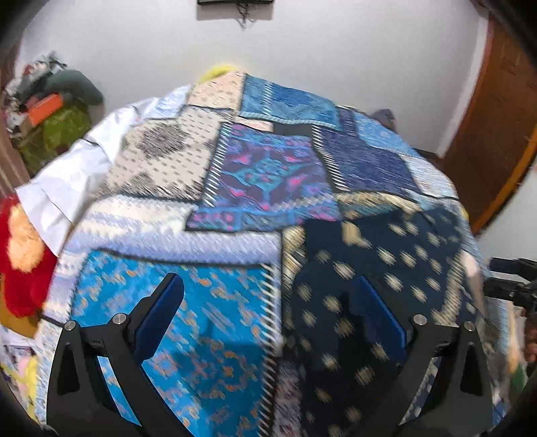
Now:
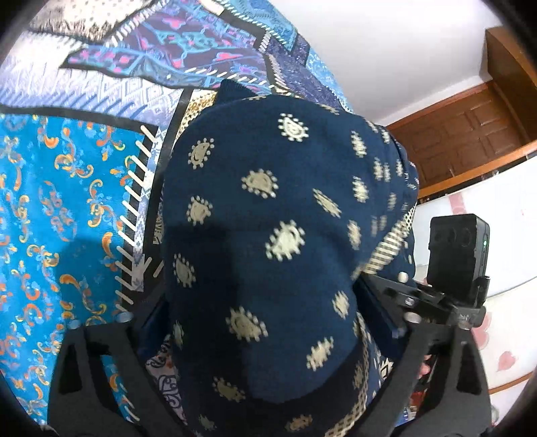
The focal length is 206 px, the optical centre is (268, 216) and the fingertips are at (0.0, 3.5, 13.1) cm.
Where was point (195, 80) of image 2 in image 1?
[283, 219]
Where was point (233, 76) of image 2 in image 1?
[307, 202]
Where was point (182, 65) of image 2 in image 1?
[270, 207]
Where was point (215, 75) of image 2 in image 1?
[295, 207]
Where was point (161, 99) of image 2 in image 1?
[269, 246]
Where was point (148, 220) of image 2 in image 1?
[281, 315]
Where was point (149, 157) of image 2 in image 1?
[272, 280]
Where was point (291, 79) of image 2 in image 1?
[348, 173]
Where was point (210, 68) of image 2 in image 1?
[290, 201]
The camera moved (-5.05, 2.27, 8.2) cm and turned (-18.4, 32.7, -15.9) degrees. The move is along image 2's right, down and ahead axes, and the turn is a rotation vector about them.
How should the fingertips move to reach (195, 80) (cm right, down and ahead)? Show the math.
Match in image 1: (283, 219)
Lens distortion: too large to triangulate
Depth by eye ≈ 13.3 cm
Right of the camera ≈ -6.0 cm
Down from the camera ≈ -11.0 cm
Offset = (right, down, depth) − fingertips = (-6.0, -11.0, 13.3) − (0.0, 3.5, 13.1) = (-6.0, -14.5, 0.2) cm
If I closed now, would that point be between the fingertips? no
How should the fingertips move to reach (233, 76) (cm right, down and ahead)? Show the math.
Match in image 1: (307, 202)
Lens distortion: too large to triangulate
Depth by eye ≈ 16.1 cm
Right of the camera ≈ -3.3 cm
Down from the camera ≈ -13.2 cm
Offset = (right, down, depth) − fingertips = (-3.3, -13.2, 16.1) − (0.0, 3.5, 13.1) = (-3.3, -16.7, 3.0) cm
If I closed now, would that point be between the fingertips? no
